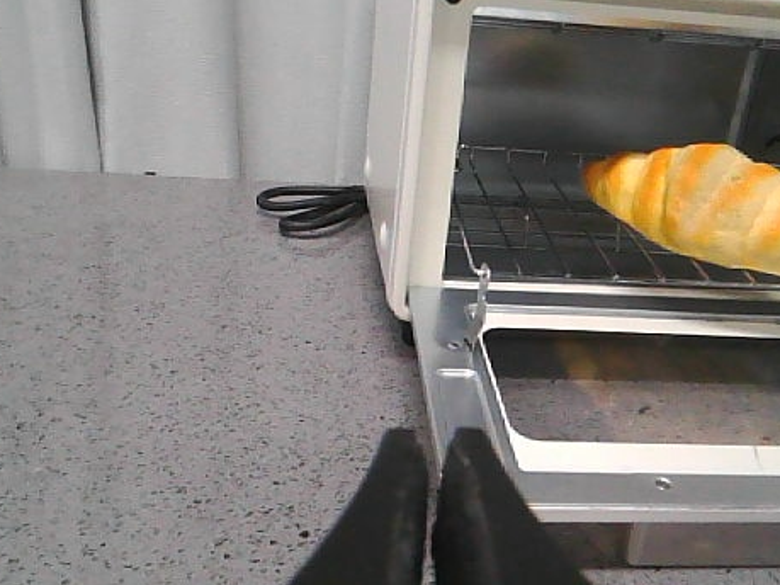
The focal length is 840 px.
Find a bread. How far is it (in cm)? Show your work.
Location: (717, 208)
Opposite edges: (721, 264), (752, 161)
Span in pixels = sqrt((752 - 721)^2 + (264 - 161)^2) = 108 px
Actual span: about 5.4 cm
Distance = focal length * actual span / span in pixels = 840 * 5.4 / 108 = 42.0 cm
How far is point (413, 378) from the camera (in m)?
0.434
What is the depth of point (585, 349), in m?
0.475
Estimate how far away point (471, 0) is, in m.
0.378
